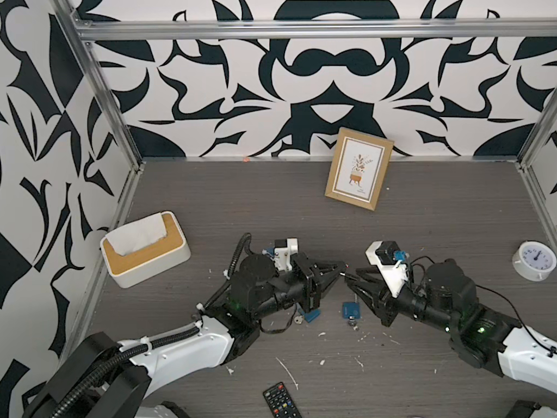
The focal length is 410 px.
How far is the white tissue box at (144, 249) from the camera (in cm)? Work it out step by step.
Real size ~ 13.7 cm
Opposite edges: (132, 223), (156, 275)
Size in pixels = sqrt((156 - 132)**2 + (275 - 223)**2) = 57 px
Depth = focal length * real size / size in pixels = 410 * 13.7 / 57 = 98.5 cm
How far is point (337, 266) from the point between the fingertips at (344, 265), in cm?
1.4
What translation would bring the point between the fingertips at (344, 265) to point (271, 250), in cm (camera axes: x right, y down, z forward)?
-13.9, -2.9, 0.8
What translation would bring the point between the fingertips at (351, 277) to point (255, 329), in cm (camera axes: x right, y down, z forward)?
-16.5, 6.2, -11.4
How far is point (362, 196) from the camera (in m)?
1.11
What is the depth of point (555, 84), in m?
1.09
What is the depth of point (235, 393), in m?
0.84
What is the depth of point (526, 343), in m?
0.56
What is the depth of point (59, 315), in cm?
92.0
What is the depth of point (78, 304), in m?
0.99
